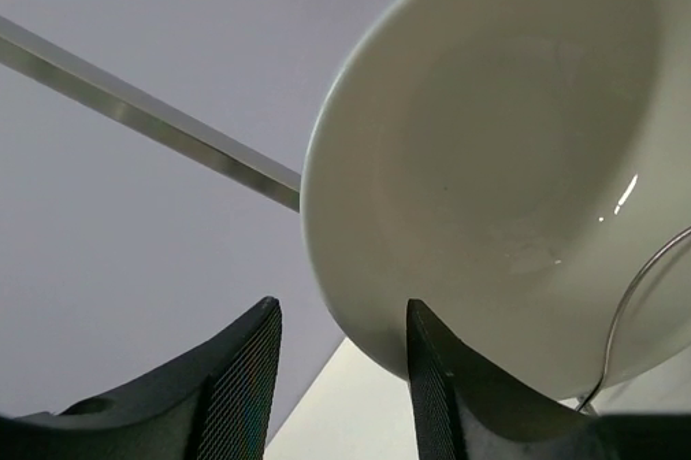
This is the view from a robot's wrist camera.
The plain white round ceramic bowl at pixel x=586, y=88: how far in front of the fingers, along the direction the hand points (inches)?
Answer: About 1.6 inches.
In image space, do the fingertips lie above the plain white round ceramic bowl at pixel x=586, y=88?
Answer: No.
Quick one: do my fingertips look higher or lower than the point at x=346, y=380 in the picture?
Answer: In the picture, the fingertips appear higher than the point at x=346, y=380.
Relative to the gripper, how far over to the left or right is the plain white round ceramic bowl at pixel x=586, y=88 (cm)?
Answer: 6.4 centimetres right, approximately.
